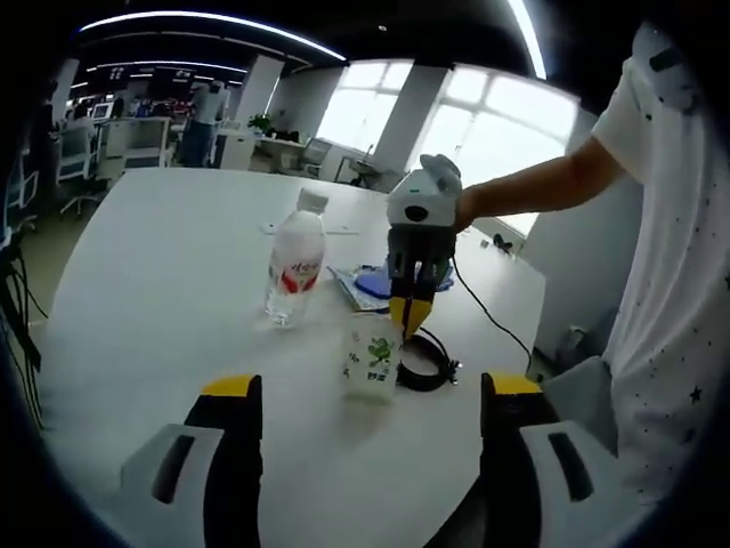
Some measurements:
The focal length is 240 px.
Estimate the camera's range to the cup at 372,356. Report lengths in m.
0.219 m

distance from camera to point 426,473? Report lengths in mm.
181 mm

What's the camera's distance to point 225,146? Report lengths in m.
2.270 m

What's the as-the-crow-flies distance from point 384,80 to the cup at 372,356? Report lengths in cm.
421.1 cm

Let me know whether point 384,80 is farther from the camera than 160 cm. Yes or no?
yes

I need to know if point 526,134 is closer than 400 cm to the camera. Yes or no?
yes

